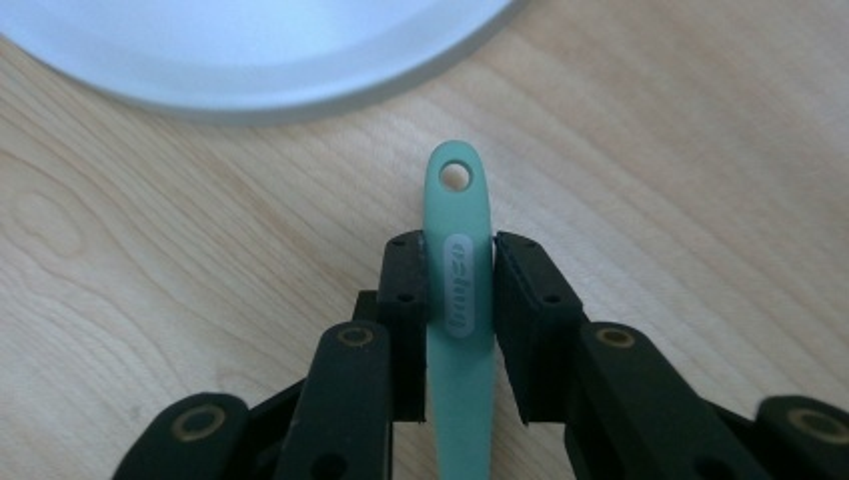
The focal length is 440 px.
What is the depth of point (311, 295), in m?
0.12
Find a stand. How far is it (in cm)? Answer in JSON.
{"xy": [251, 61], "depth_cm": 11.6}
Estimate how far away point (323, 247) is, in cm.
12.3
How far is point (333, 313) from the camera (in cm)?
12.3
